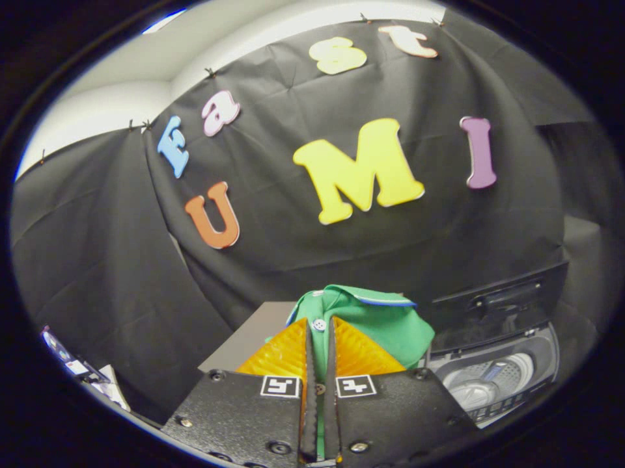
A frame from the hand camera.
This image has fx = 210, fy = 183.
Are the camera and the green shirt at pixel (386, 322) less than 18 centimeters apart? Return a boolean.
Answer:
True
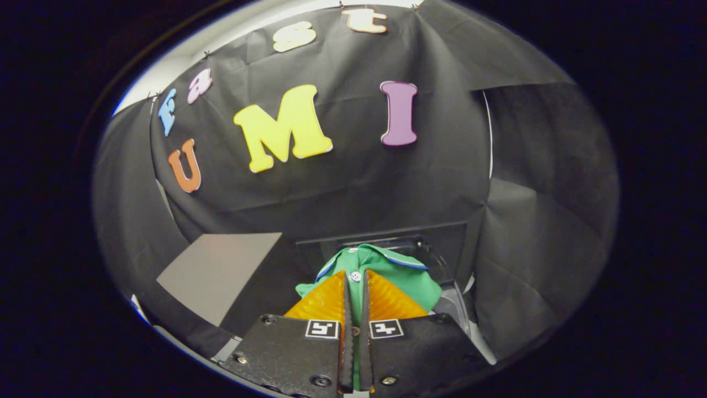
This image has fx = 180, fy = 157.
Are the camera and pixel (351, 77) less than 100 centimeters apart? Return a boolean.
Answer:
True
